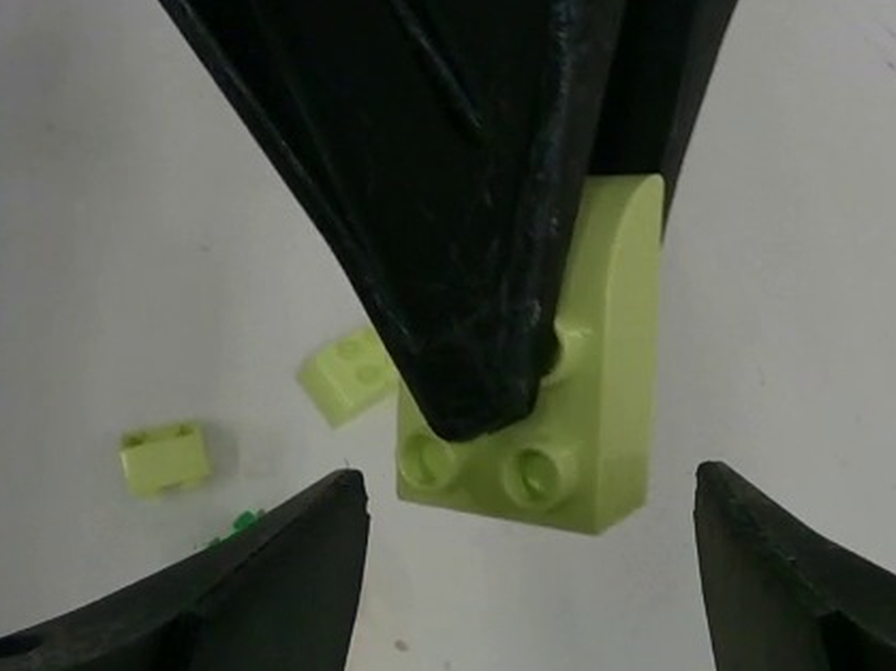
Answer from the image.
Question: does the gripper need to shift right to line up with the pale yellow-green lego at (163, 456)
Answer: no

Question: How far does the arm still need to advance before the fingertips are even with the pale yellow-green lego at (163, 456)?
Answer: 4.7 inches.

